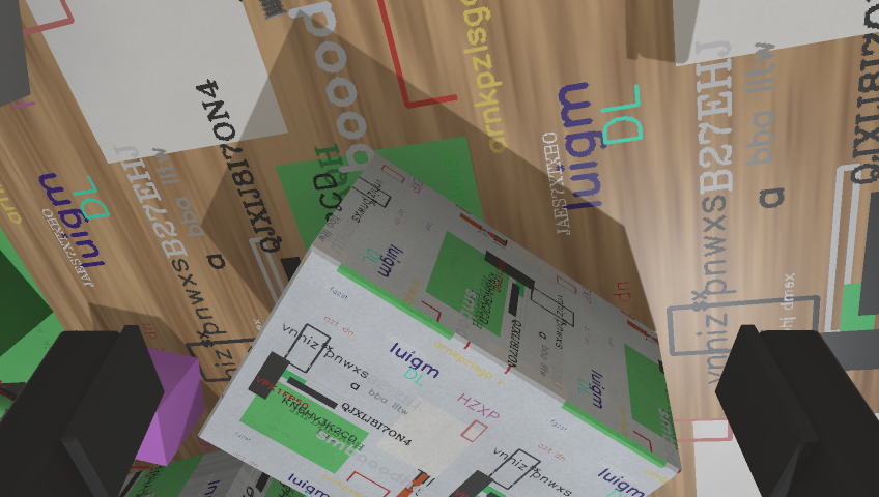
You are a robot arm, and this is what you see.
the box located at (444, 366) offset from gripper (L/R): right 0.1 cm
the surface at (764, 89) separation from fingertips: 10.4 cm
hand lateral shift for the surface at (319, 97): left 3.3 cm
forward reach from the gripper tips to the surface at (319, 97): 8.3 cm
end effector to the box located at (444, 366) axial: 1.9 cm
